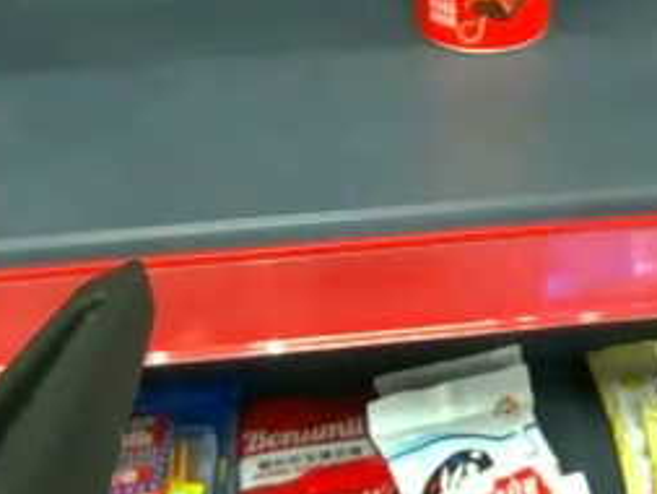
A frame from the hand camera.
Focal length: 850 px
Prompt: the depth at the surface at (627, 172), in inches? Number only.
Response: 13.0

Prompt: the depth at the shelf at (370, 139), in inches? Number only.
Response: 14.4

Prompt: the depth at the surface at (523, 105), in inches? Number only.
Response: 14.9

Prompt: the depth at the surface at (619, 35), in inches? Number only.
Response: 16.9

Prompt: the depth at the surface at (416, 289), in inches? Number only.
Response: 12.5

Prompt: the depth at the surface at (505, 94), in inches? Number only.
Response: 15.3

